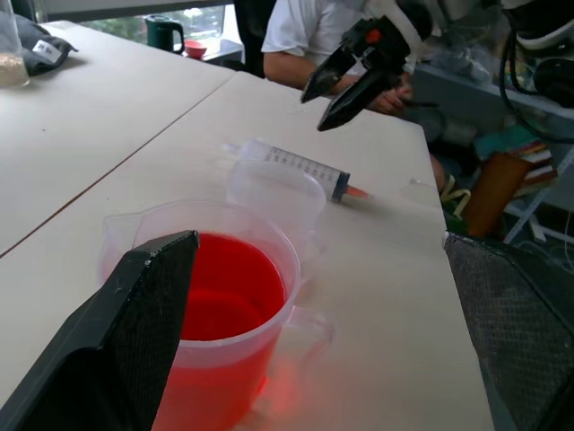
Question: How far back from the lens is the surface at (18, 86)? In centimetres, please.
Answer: I'd estimate 45.4 centimetres.

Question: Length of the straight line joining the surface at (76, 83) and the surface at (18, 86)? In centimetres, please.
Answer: ~7.1 centimetres

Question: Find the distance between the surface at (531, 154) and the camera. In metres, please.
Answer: The depth is 1.309 metres.

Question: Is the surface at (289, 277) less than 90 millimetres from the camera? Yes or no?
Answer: no

